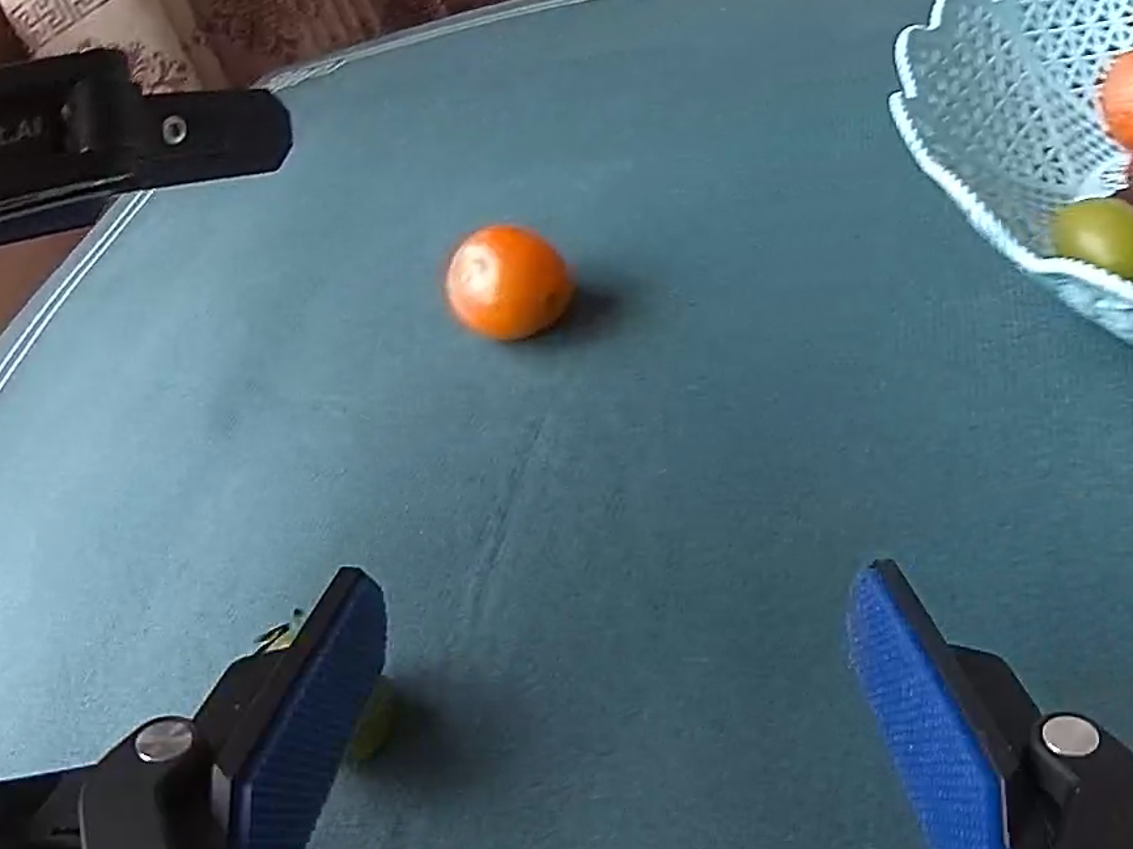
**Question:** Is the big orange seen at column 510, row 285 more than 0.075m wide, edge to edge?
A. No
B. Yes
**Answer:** A

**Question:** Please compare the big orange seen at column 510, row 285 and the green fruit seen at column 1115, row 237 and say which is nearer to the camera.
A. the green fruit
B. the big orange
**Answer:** A

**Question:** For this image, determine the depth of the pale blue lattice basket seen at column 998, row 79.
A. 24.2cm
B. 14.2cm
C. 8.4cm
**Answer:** A

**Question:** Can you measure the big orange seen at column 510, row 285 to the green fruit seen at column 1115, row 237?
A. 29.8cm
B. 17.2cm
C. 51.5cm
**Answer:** B

